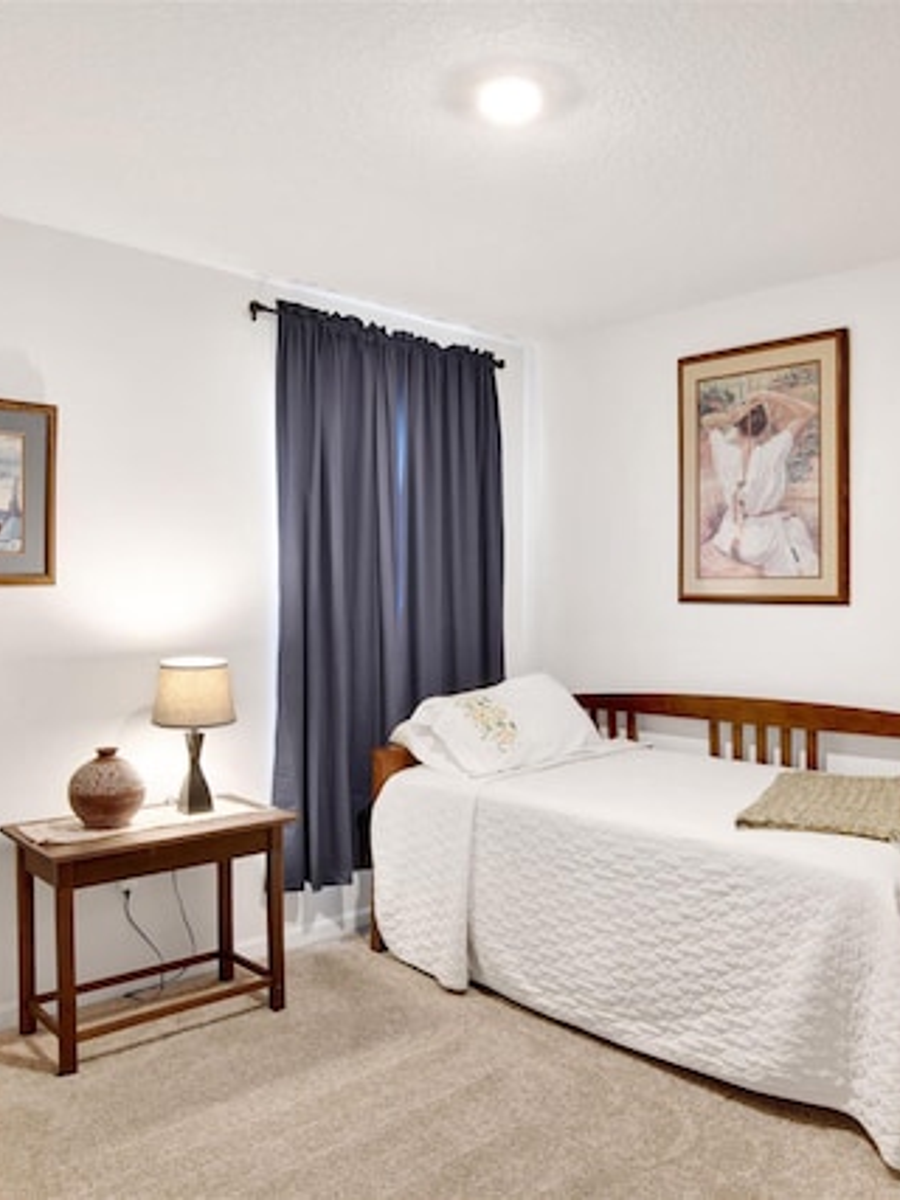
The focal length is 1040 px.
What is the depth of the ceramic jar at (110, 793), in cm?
280.5
